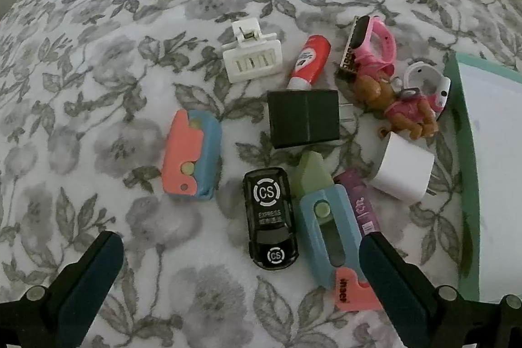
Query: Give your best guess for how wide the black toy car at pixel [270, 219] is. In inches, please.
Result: 1.2 inches
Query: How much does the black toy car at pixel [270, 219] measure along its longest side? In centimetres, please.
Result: 7.1 centimetres
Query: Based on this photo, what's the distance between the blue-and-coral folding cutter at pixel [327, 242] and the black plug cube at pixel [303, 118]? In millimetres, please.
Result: 89 millimetres
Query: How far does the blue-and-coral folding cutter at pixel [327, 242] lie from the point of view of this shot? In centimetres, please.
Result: 17.9 centimetres
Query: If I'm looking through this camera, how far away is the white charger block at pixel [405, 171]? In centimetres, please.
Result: 17.7 centimetres
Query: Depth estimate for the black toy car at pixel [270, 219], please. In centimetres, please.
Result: 17.9 centimetres
